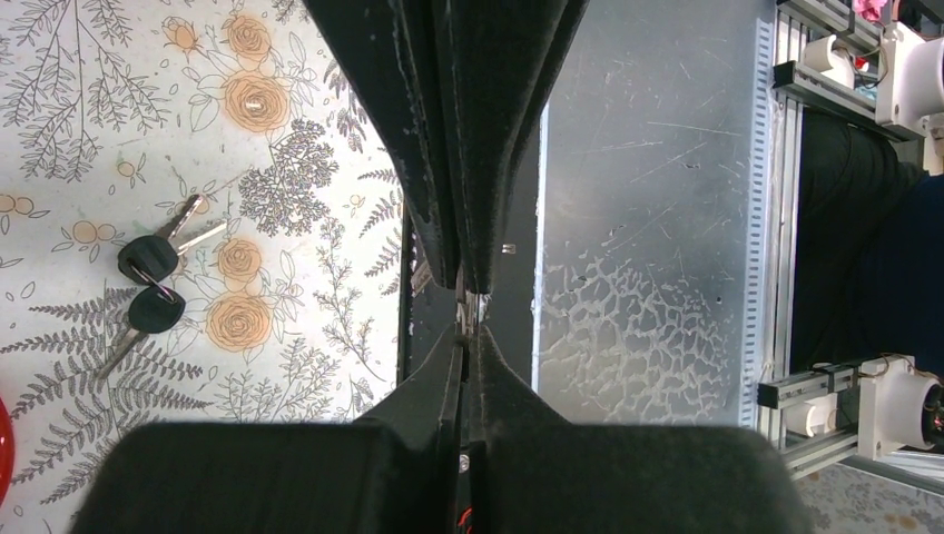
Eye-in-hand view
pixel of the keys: (150, 284)
